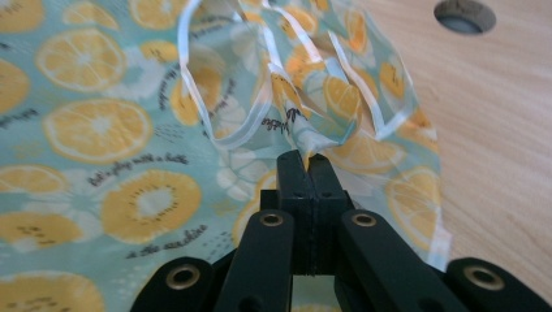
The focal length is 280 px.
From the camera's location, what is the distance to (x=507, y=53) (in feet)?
0.711

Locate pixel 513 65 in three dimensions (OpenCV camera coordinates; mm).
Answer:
(179, -68, 211)

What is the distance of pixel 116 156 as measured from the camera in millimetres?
169

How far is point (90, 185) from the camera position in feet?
0.534

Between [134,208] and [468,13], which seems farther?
[468,13]

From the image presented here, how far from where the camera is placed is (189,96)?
7.35 inches

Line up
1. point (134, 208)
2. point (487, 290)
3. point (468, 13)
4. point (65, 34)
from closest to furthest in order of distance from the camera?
point (487, 290) < point (134, 208) < point (65, 34) < point (468, 13)

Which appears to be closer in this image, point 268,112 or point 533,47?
point 268,112

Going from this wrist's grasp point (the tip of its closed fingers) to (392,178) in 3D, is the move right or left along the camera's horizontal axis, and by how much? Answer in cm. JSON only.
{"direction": "right", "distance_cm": 6.1}

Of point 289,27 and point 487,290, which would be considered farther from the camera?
point 289,27

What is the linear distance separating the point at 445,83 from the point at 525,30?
93mm

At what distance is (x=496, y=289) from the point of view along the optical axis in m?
0.051

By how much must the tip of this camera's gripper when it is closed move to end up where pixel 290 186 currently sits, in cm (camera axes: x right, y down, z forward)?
(-0.4, 0.3, -2.5)

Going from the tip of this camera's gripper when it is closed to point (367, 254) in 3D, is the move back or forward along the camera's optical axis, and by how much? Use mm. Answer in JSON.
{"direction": "back", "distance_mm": 54}

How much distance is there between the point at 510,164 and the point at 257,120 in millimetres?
160

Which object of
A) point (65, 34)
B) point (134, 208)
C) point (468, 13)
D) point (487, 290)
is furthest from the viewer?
point (468, 13)

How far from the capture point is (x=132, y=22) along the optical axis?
0.694 feet

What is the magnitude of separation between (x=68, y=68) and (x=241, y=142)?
0.130 m

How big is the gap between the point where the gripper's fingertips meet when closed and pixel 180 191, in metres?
0.084

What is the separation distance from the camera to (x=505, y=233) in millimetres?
155

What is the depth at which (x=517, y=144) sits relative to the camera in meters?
0.180

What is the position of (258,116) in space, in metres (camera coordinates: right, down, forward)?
(-0.010, -0.024, 0.172)

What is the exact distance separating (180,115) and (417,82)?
0.171m

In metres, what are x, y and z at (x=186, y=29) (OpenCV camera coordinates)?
(-0.063, -0.090, 0.200)

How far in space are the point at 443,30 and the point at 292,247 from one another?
25.1 centimetres

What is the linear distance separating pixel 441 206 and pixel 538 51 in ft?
0.526

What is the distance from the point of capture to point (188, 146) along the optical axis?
17.4 cm
